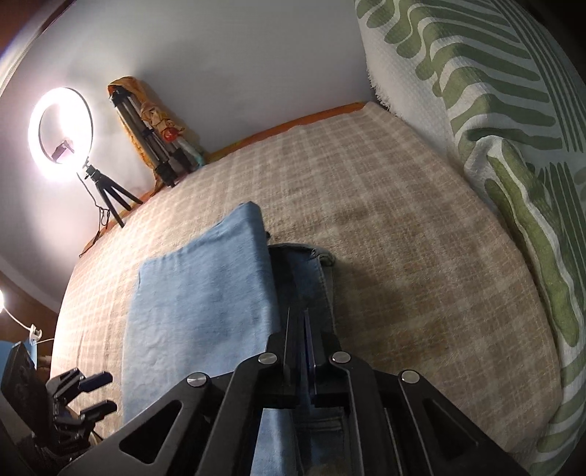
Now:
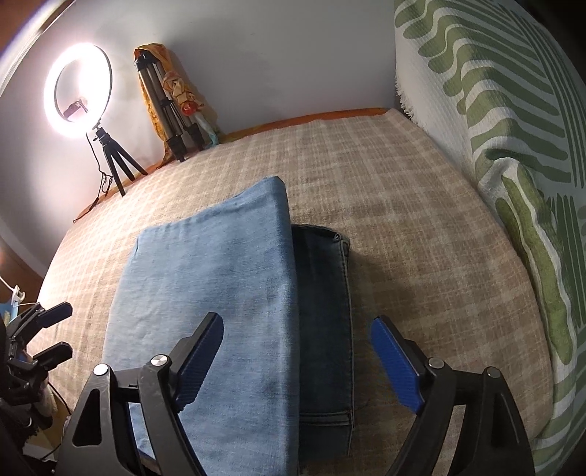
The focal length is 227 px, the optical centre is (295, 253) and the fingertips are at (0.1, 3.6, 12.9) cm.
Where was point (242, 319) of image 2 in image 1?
[233, 342]
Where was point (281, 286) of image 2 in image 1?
[262, 309]
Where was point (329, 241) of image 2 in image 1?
[307, 257]
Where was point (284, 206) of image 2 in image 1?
[259, 231]
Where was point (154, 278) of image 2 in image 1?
[157, 308]
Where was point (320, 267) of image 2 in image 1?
[302, 283]
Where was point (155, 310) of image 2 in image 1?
[162, 338]
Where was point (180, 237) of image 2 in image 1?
[175, 267]
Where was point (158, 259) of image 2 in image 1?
[158, 290]
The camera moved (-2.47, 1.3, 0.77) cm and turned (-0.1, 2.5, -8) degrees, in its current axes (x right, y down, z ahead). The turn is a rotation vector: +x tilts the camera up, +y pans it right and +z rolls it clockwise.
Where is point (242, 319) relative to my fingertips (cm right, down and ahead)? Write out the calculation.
Same point in image 1: (233, 342)
Lens distortion: too large to triangulate
Estimated depth: about 14.4 cm
Right of the camera: about -3.5 cm
Down from the camera: about 4.4 cm
From the fingertips = (right, down, depth) - fingertips = (-3.5, 4.4, 14.4) - (0.1, 3.6, 12.9) = (-3.6, 0.8, 1.5) cm
If I closed now, would that point be between the fingertips? maybe
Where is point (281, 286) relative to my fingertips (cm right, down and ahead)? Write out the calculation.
Same point in image 1: (262, 309)
Lens distortion: small
Without the rotation = (262, 309) rotated by (0.1, -2.5, 8) degrees = (244, 303)
Disparity in x = 244 - 281 = -37 px
Pixels from centre = 244 - 295 = -51 px
Depth = (focal length * move right - pixels from centre * move ahead) / disparity = (227 * (-2.47) - (-51) * 0.77) / (-37) = (-560.69 - (-39.27)) / (-37) = -521.42 / (-37) = 14.1 cm
Right of the camera = (x - centre x) * depth / focal length = (281 - 295) * 14.1 / 227 = -0.9 cm
Down from the camera = (y - centre y) * depth / focal length = (286 - 253) * 14.1 / 227 = 2.0 cm
From the fingertips = (right, down, depth) - fingertips = (-0.9, 2.0, 14.1) - (0.1, 3.6, 12.9) = (-1.0, -1.6, 1.2) cm
If I closed now, would that point be between the fingertips? no
